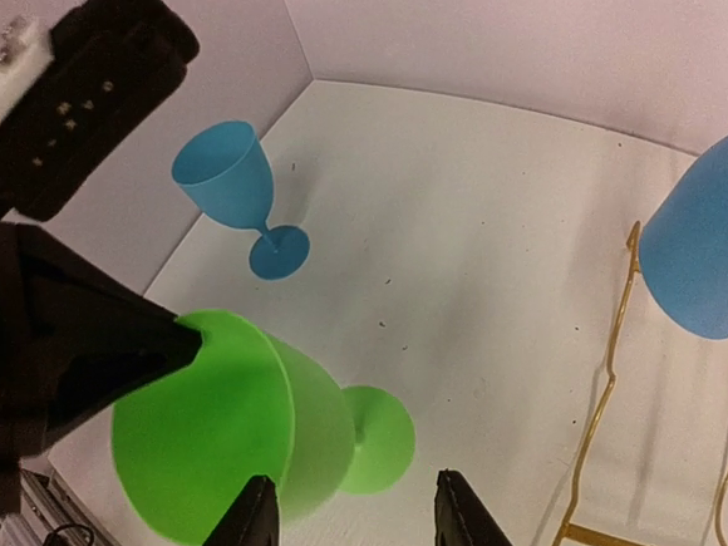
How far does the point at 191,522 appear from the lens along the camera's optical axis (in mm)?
133

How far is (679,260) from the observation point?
163mm

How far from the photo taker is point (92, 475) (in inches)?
15.54

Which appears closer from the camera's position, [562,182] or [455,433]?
[455,433]

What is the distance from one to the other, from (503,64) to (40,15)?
21.67 inches

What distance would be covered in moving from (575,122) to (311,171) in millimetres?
360

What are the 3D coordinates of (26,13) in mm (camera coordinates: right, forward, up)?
(-321, 271, 250)

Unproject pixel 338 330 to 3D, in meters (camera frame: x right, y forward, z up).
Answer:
(-0.026, 0.427, -0.057)

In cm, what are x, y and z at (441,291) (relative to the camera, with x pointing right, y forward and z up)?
(7.6, 42.3, -1.9)

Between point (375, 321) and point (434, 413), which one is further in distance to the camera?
point (375, 321)

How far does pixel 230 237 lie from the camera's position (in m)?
0.53

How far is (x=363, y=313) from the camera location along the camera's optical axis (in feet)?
1.42

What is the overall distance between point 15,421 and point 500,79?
616 mm

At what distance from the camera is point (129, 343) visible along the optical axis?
0.407 feet

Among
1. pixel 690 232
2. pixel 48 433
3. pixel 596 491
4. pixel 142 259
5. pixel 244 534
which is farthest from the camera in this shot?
pixel 142 259

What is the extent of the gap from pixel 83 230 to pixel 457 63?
1.728 ft

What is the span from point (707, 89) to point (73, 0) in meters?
0.72

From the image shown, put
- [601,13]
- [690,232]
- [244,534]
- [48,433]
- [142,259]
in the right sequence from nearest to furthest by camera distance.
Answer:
[244,534], [48,433], [690,232], [601,13], [142,259]

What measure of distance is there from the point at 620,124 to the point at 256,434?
573 mm

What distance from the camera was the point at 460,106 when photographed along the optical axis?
56.4 cm

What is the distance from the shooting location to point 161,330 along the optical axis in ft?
0.45

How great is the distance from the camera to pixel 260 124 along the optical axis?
622 mm

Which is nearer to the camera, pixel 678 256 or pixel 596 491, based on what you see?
pixel 678 256
